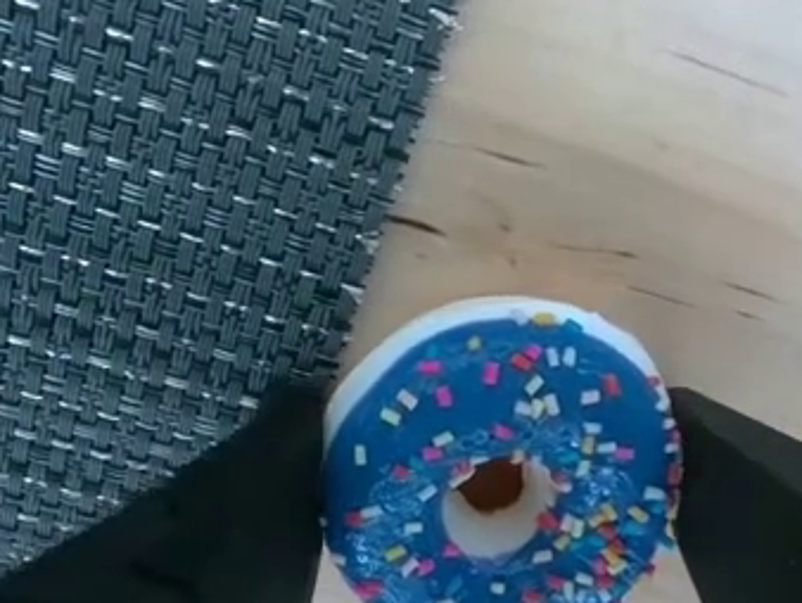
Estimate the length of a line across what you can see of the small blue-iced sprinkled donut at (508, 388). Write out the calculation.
True size ≈ 4.3 cm
Edges: (326, 474), (679, 474)
Size in pixels = 679 - 326 = 353 px
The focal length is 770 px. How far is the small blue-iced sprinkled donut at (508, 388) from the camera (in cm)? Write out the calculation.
Distance from the camera = focal length · true size / size in pixels = 770 · 4.3 / 353 = 9.4 cm
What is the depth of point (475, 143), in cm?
9.6
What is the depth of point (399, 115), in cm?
9.4
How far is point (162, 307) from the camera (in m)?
0.102
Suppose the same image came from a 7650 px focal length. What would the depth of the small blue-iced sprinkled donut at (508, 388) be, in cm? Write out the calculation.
Distance from the camera = focal length · true size / size in pixels = 7650 · 4.3 / 353 = 93.2 cm
